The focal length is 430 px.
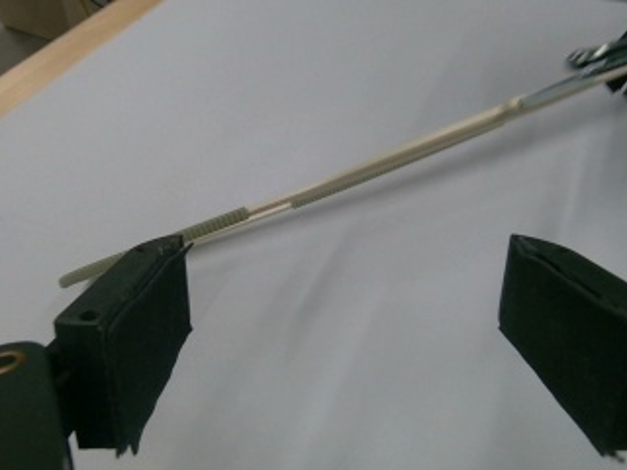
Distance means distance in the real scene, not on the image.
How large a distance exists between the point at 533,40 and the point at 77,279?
1.359 feet

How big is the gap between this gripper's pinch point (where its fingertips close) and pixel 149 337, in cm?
5.3

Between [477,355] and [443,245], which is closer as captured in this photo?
[477,355]

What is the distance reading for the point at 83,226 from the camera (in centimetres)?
28.0

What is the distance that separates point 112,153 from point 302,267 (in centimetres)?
18.1

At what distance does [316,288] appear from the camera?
0.245 m

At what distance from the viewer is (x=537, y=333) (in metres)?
0.087

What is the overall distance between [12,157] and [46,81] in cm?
13.8

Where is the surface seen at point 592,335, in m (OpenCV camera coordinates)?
(0.047, 0.017, 0.073)

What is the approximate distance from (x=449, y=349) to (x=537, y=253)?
0.477 ft

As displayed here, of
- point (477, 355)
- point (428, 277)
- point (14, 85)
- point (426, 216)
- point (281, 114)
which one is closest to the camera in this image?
point (477, 355)

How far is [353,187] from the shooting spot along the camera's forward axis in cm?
29.0

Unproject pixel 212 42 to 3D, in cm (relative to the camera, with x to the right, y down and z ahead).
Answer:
(-9.8, -18.8, 40.9)

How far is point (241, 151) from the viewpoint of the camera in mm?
315

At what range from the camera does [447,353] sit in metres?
0.219

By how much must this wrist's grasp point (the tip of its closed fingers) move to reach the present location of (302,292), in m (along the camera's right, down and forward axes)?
(-0.012, 0.026, 0.130)

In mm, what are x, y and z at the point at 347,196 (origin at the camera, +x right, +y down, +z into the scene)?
(23, -25, 285)

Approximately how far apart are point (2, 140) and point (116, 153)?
10.5 centimetres

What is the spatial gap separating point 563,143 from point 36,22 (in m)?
1.919

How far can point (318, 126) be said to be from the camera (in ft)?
1.078

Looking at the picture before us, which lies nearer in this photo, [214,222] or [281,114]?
[214,222]

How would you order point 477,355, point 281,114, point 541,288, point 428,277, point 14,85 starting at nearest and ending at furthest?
point 541,288 → point 477,355 → point 428,277 → point 281,114 → point 14,85

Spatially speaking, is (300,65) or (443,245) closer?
(443,245)

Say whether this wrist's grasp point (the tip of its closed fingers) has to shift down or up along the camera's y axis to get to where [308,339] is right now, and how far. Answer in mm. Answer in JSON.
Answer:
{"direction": "down", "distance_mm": 48}

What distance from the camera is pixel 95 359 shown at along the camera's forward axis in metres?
0.064

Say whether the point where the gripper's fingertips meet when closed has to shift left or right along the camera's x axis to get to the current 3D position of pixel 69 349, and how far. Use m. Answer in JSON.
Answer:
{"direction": "left", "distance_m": 0.044}

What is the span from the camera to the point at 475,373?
212 millimetres
